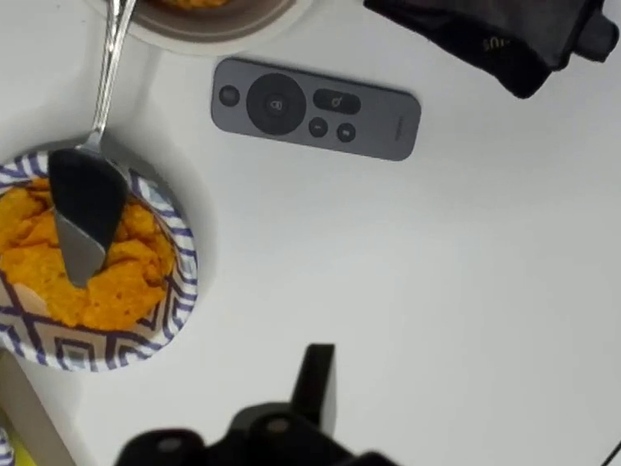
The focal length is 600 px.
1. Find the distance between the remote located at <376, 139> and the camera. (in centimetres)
That's 42.3 cm.
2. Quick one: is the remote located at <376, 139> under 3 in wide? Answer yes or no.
yes
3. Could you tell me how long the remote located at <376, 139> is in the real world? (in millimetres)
Around 140 mm long.
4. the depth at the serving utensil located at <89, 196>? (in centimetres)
Roughly 36.8 cm.
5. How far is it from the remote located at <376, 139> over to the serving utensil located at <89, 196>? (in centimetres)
approx 19.0 cm
